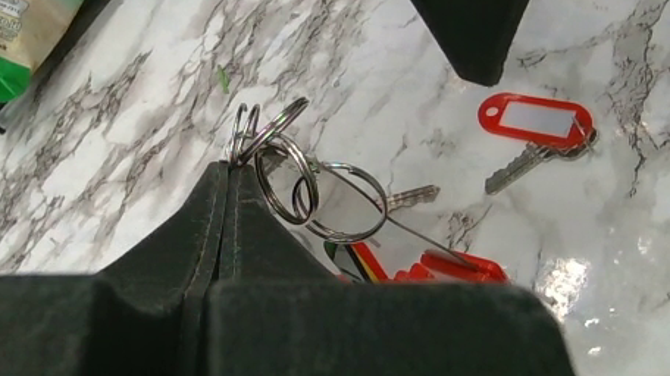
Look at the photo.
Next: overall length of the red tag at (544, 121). around 0.048 m
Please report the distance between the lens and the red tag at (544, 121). around 0.259 m
